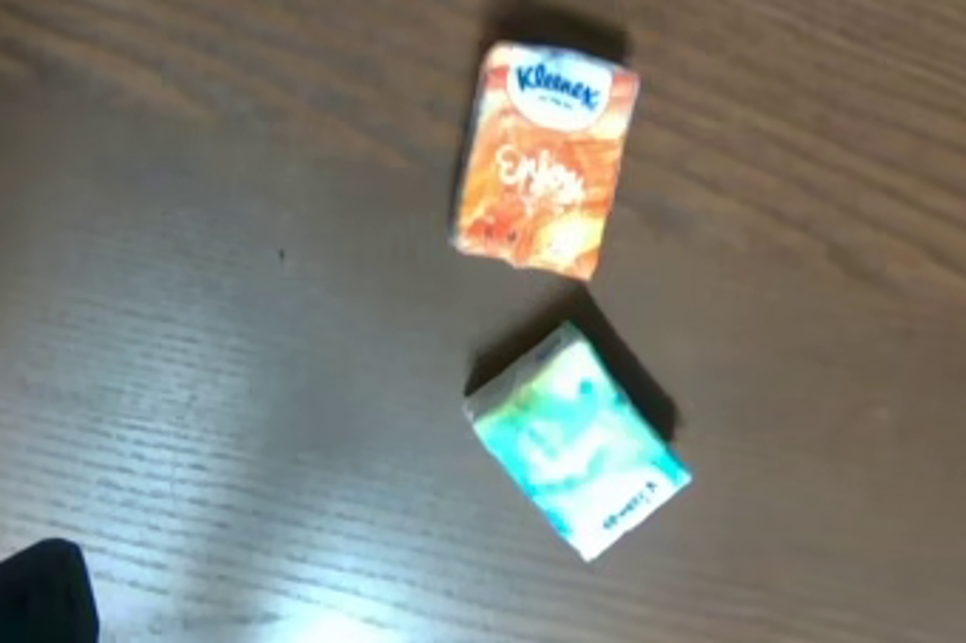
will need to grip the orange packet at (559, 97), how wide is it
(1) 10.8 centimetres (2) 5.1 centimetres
2
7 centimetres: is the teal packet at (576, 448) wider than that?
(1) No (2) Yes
1
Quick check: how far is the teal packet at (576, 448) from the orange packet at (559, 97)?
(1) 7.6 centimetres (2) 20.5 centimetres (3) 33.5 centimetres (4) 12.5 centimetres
4
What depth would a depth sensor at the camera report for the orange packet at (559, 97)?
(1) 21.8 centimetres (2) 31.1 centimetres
2
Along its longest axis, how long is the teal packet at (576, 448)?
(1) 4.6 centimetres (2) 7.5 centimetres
2
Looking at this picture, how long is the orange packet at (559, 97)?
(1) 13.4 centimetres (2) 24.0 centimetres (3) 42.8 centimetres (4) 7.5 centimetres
4
